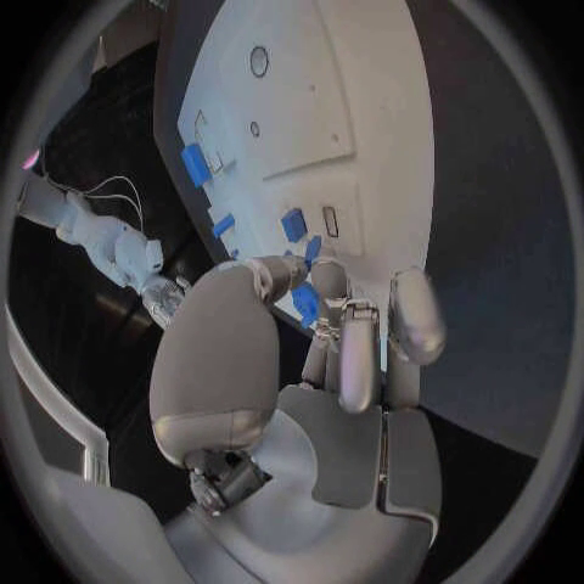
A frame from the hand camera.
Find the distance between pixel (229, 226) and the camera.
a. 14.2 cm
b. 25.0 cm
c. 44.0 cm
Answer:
b. 25.0 cm
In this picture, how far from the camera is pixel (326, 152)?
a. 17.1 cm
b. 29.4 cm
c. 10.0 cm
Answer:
c. 10.0 cm
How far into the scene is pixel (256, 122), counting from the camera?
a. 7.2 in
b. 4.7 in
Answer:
b. 4.7 in
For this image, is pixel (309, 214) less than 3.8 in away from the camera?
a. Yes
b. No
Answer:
b. No
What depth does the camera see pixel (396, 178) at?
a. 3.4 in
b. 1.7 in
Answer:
a. 3.4 in
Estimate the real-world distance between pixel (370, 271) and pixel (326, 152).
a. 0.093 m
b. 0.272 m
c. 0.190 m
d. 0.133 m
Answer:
a. 0.093 m
